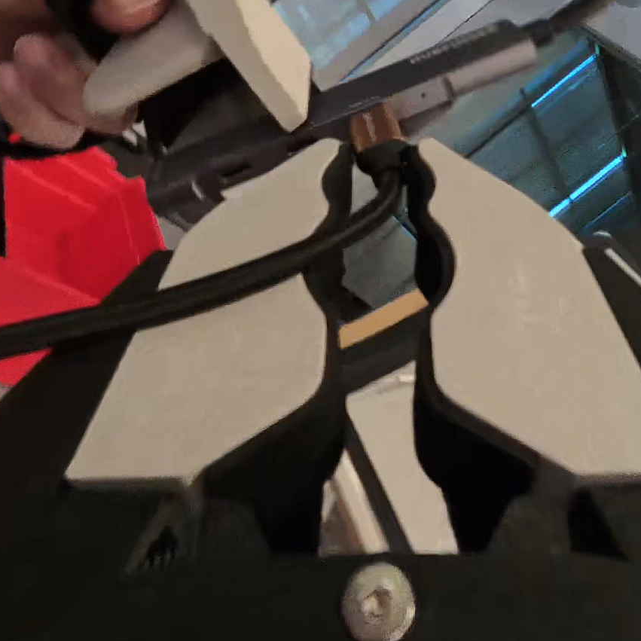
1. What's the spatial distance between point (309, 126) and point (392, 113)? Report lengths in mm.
Going straight from point (309, 126) to point (392, 113) covers 22 millimetres.
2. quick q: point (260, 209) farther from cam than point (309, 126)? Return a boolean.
False
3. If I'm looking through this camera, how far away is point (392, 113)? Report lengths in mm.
Point (392, 113) appears at a camera distance of 143 millimetres.
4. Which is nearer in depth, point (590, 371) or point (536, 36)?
Comparing how far point (590, 371) and point (536, 36) are from the camera, the nearer is point (590, 371).
